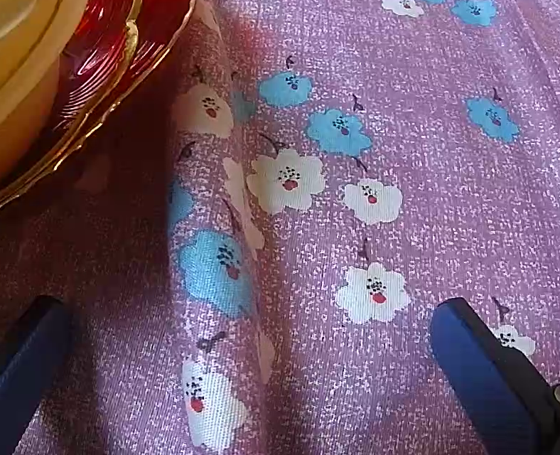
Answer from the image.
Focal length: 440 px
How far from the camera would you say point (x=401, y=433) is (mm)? 106 mm
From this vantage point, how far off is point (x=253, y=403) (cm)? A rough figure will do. 10 cm
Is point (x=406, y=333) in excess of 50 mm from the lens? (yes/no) Yes
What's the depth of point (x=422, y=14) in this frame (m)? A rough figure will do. 0.18 m
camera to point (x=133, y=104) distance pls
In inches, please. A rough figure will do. 6 in
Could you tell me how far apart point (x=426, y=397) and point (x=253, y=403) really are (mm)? 48 mm
